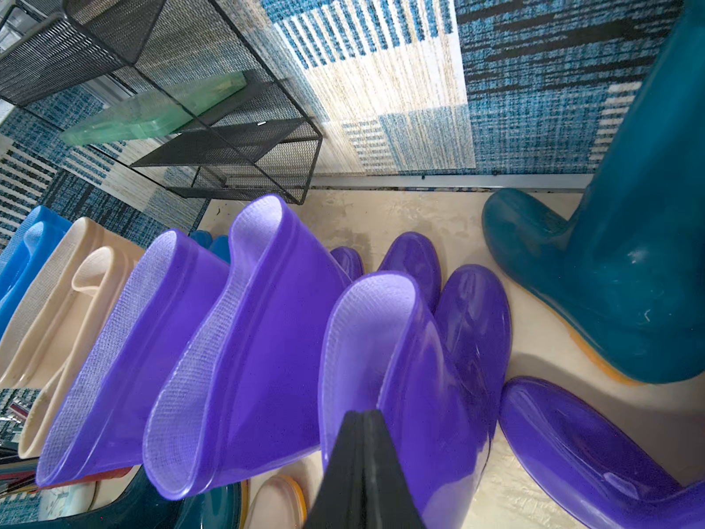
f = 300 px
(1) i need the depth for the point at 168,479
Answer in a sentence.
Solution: Along the camera's viewing axis, the point at 168,479 is 15.0 cm out.
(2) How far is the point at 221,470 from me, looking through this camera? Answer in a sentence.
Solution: In camera coordinates, the point at 221,470 has a depth of 15.8 cm.
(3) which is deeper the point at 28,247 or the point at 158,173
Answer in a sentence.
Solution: Looking at the point at 28,247 and the point at 158,173, the one further back is the point at 158,173.
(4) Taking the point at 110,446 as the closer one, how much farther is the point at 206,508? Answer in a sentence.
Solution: The depth offset of the point at 206,508 relative to the point at 110,446 is 17.8 cm.
